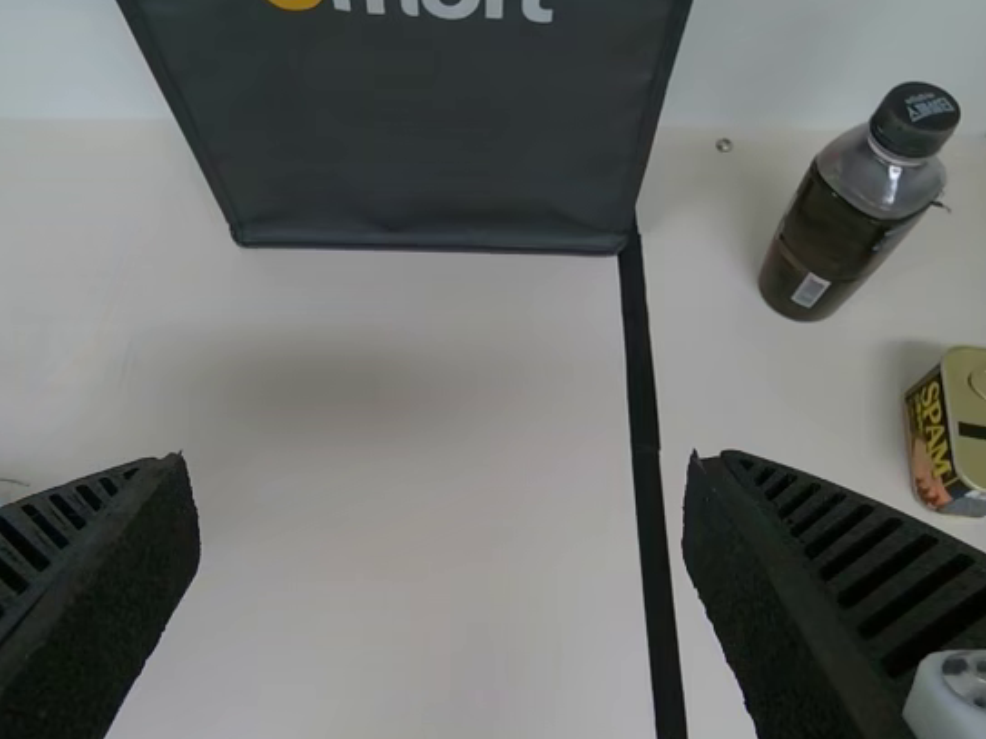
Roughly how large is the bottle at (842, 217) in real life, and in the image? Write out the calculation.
Real span ≈ 16.4 cm
Endpoints: (769, 302), (948, 95)
Span in pixels = √((948 - 769)² + (302 - 95)²) = 274 px
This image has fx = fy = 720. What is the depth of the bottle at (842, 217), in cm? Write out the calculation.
Distance = focal length × real span / span in pixels = 720 × 16.4 / 274 = 43.1 cm
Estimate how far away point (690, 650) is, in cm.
41.8
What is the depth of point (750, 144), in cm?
59.3
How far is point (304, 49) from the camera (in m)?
0.39
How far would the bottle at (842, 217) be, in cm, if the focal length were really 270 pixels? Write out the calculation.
Distance = focal length × real span / span in pixels = 270 × 16.4 / 274 = 16.2 cm
